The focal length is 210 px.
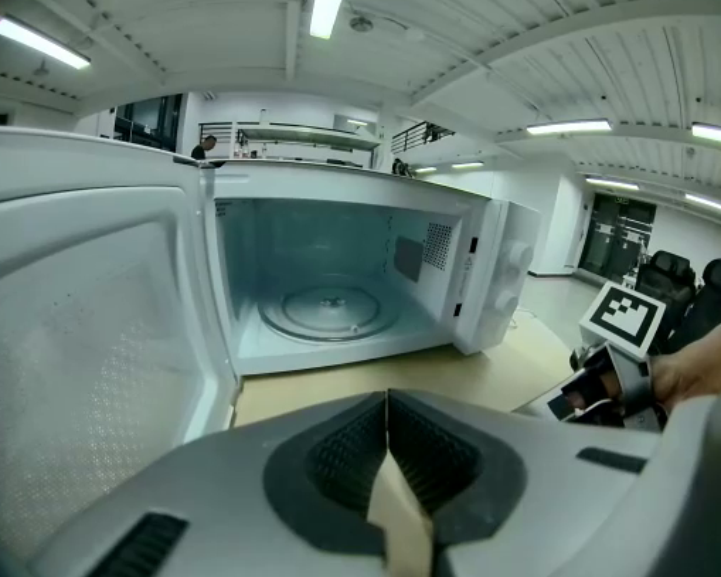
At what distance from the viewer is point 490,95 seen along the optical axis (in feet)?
6.829

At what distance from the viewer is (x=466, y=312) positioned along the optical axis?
1.019 feet

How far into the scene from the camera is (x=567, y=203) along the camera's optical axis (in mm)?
3299

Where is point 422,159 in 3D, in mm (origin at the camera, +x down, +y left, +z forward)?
(-3584, -1659, 5228)

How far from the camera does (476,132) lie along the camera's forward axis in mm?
3194

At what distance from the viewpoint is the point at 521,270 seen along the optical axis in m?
0.272

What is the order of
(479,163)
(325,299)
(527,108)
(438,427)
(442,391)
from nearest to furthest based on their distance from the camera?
(438,427), (442,391), (325,299), (527,108), (479,163)

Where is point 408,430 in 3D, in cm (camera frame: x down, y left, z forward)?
(6.4, -2.0, 8.6)

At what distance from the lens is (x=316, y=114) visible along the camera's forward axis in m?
3.599

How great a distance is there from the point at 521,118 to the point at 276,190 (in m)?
4.384

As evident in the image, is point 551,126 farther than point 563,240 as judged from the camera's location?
No

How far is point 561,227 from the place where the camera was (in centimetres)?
351.9

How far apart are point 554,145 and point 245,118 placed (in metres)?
6.077

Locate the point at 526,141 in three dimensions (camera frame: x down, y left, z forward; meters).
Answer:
(-2.841, -3.088, 2.882)

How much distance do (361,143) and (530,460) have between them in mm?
3464

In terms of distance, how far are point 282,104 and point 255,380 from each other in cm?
508.5

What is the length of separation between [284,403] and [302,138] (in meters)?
3.253

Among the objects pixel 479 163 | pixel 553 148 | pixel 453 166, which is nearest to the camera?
pixel 553 148

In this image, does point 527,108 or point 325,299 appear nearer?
point 325,299

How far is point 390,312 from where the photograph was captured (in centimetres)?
36.4

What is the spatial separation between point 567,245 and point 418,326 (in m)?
6.095

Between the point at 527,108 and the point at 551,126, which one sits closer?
the point at 551,126

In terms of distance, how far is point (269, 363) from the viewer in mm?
259
